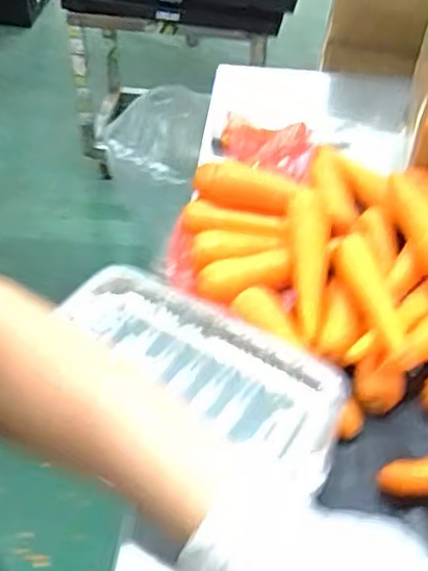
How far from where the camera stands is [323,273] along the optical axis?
74.3cm

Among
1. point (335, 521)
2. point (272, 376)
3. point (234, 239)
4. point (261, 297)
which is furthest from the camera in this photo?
point (234, 239)

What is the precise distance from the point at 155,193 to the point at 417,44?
0.986 metres

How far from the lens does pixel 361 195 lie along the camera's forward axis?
836mm

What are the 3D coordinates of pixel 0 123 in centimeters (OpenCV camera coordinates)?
(-72.9, -55.7, 234.3)

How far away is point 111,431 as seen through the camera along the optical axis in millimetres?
370

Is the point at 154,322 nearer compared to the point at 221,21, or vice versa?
the point at 154,322

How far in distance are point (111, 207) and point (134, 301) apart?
4.808ft

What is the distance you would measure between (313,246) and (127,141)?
25.98 inches

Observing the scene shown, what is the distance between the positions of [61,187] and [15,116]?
1.418 feet

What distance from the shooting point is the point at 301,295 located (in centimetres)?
72.2

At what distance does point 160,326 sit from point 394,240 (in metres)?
0.335

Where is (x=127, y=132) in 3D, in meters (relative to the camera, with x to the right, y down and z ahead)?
(-0.164, -0.291, 1.288)

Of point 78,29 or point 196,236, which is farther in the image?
point 78,29

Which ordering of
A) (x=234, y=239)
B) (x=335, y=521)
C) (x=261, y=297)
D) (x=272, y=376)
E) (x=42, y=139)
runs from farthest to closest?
(x=42, y=139)
(x=234, y=239)
(x=261, y=297)
(x=272, y=376)
(x=335, y=521)

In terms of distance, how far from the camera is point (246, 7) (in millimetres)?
1636

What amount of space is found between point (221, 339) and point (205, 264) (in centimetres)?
17.7

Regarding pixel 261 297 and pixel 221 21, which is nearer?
pixel 261 297

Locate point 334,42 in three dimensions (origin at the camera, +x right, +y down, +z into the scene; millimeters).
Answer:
(220, -444, 1207)

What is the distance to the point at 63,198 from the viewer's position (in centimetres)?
210.9

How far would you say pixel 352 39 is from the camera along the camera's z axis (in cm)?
118.7

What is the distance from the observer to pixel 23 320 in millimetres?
388

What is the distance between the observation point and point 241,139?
906 millimetres
